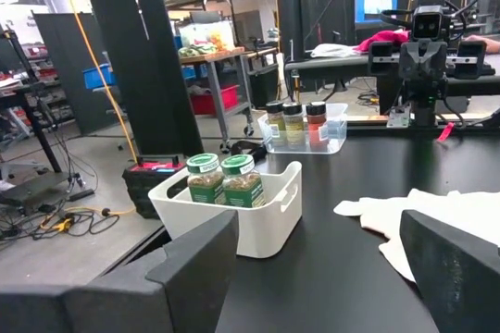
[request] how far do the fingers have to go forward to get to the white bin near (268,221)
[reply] Approximately 221 mm.
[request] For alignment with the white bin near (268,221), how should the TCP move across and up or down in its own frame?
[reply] 40 mm to the left, then 127 mm down.
